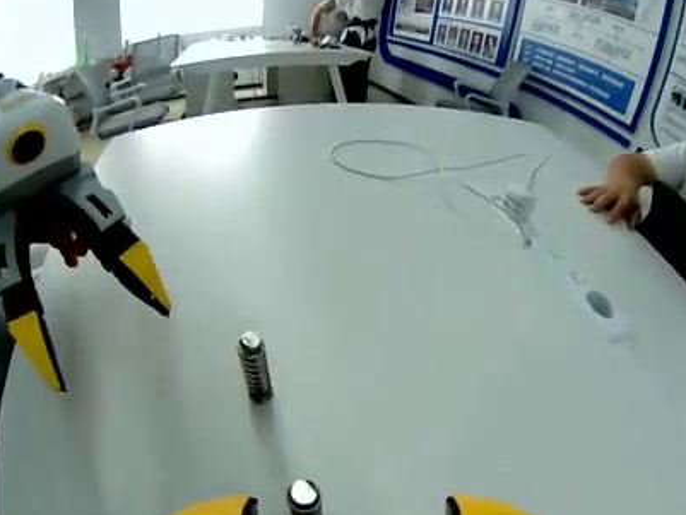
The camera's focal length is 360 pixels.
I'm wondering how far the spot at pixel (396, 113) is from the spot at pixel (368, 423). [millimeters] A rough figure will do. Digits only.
724
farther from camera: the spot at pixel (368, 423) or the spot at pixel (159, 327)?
spot at pixel (159, 327)
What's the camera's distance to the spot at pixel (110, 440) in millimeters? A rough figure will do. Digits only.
181
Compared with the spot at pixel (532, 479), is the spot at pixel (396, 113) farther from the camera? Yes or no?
Yes.
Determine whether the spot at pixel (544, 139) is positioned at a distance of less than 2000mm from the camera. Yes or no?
Yes.
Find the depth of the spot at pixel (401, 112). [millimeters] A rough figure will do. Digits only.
797
